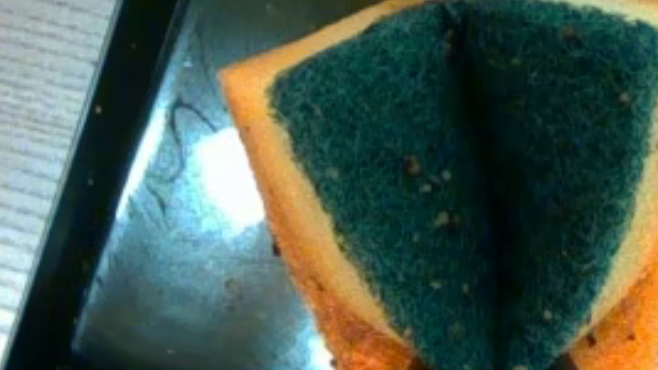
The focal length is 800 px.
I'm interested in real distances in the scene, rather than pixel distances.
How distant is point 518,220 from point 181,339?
0.196 metres

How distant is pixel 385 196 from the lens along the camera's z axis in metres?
0.086

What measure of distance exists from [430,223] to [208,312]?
18.5cm

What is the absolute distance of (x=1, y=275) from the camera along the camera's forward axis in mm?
265

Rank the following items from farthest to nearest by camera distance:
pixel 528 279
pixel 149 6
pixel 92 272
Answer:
pixel 92 272 > pixel 149 6 > pixel 528 279

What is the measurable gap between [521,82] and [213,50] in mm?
151

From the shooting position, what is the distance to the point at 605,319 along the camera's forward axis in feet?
0.277

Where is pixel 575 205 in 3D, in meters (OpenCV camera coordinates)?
(0.026, 0.002, 0.082)

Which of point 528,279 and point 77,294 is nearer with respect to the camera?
point 528,279

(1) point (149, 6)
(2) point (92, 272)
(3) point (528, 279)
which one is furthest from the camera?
(2) point (92, 272)

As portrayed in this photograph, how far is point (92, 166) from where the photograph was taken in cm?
21.7

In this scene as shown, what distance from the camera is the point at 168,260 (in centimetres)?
25.3

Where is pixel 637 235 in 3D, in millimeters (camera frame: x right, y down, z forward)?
(33, 6, 83)

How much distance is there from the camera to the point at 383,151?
8.6 cm

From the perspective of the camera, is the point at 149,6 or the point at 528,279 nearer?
the point at 528,279

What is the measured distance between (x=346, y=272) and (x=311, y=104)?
1.8 centimetres

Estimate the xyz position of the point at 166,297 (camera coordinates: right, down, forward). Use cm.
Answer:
(-4.7, 3.3, 25.9)

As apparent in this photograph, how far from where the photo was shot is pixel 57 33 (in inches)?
9.14

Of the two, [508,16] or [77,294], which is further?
[77,294]

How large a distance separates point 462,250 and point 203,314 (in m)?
0.187

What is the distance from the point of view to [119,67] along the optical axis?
0.665 ft

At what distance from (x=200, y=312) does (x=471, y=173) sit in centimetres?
18.6

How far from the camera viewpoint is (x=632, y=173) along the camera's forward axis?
0.082m
